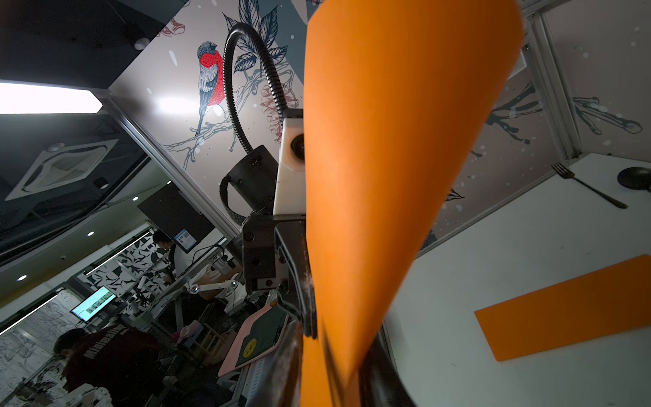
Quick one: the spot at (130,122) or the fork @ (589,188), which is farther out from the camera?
The spot at (130,122).
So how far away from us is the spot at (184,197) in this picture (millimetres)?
877 millimetres.
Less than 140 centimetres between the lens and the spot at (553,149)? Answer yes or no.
Yes.
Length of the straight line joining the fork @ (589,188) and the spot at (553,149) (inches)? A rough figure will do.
8 inches.
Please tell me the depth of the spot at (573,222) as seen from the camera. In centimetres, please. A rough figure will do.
52 centimetres.
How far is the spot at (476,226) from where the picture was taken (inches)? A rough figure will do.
27 inches.
